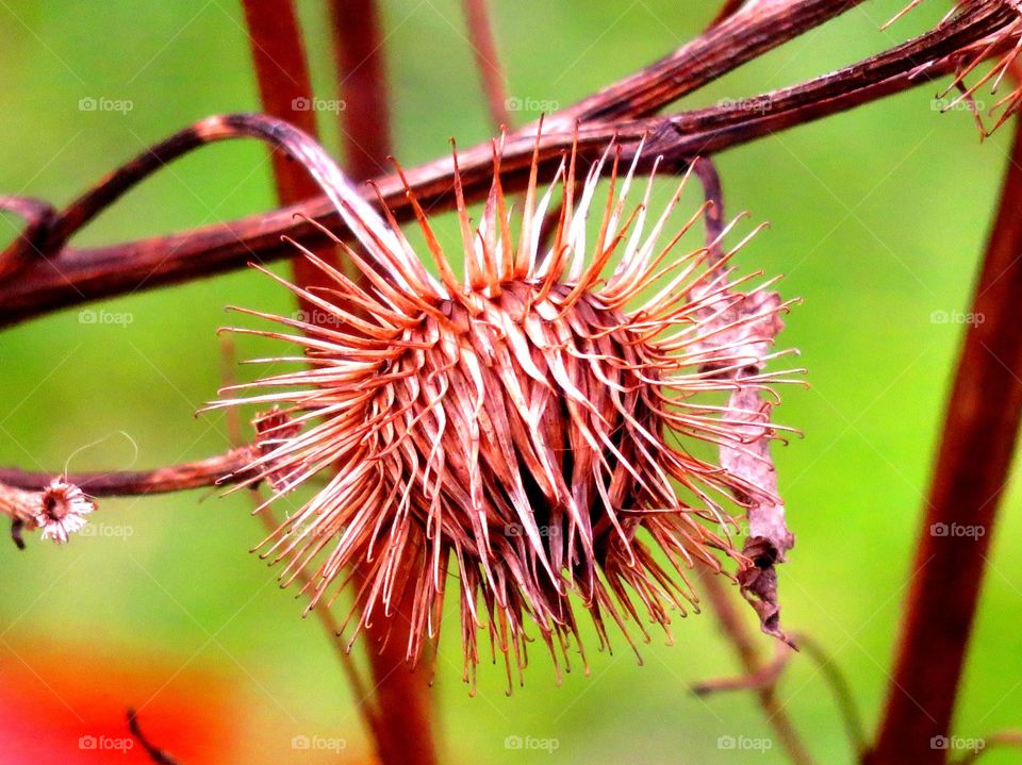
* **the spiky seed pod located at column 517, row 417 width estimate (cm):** 2.7
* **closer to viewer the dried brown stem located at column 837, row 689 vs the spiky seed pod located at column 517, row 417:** spiky seed pod
